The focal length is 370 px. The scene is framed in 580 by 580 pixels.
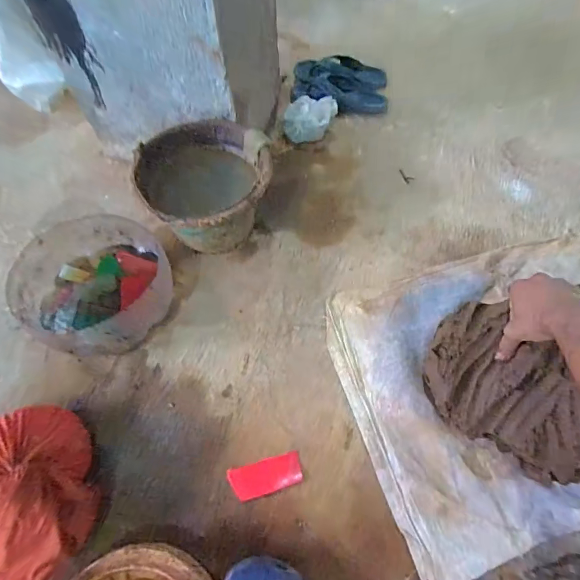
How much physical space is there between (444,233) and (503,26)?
1392mm

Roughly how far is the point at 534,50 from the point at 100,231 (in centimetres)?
174.5

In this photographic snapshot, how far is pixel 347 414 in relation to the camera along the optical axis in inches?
23.71

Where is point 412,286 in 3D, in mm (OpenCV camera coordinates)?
(233, -7, 707)

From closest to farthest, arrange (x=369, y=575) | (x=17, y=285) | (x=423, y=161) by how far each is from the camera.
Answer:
(x=369, y=575)
(x=17, y=285)
(x=423, y=161)

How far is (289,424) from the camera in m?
0.60

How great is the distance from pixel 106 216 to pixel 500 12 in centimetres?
181.8

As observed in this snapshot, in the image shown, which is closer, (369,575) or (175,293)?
(369,575)

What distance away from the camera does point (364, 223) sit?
0.79 meters

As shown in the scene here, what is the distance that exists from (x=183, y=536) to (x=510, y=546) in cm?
45.1

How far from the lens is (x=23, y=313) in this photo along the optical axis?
0.60m

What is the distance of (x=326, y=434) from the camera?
0.59 metres

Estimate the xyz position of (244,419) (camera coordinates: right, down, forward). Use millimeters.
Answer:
(-74, 211, 603)

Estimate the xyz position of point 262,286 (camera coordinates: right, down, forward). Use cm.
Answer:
(-5.3, -0.8, 72.1)

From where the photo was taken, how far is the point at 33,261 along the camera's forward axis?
0.62 m

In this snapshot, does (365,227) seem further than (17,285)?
Yes

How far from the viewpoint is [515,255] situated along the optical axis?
2.397 ft

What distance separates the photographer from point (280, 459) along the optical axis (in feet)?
1.88

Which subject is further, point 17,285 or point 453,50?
point 453,50

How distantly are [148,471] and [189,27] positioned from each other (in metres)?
0.69

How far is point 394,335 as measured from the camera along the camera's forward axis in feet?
2.15

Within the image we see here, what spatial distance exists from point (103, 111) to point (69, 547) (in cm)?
76.2

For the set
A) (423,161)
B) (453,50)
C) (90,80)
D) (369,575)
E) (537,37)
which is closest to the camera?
(369,575)
